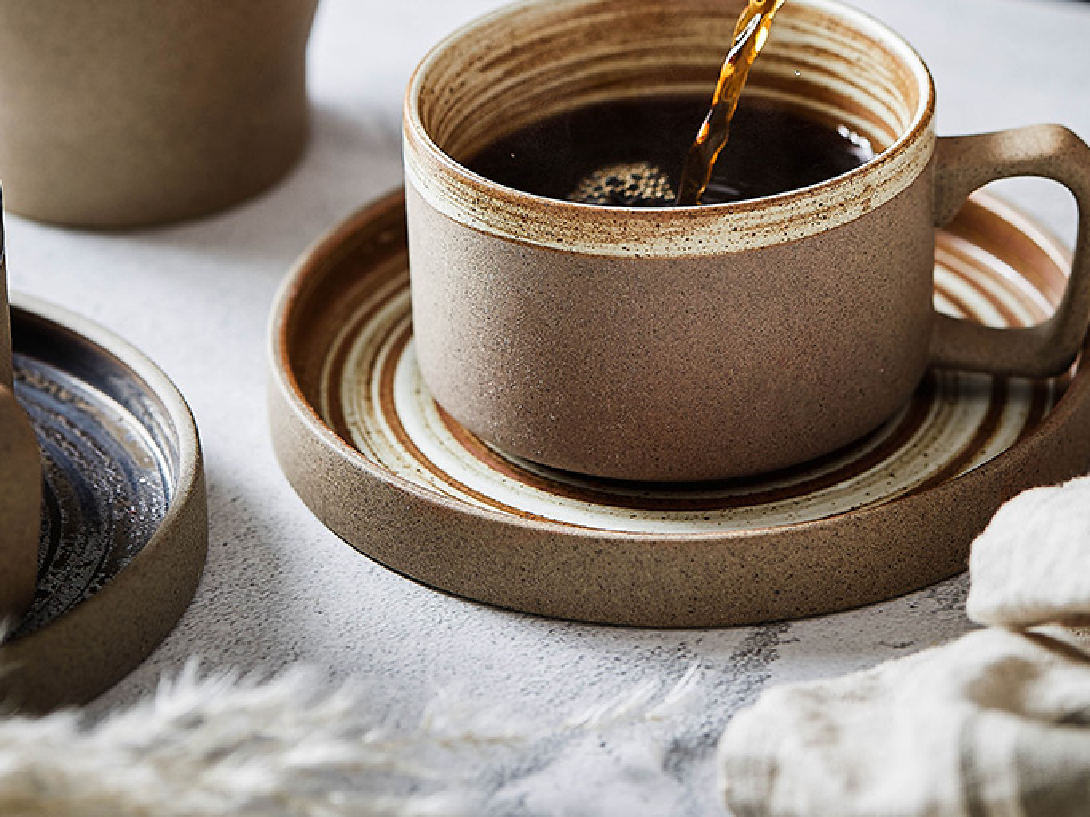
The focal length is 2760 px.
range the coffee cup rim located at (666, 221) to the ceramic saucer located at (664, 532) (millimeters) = 56
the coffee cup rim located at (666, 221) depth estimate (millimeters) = 443
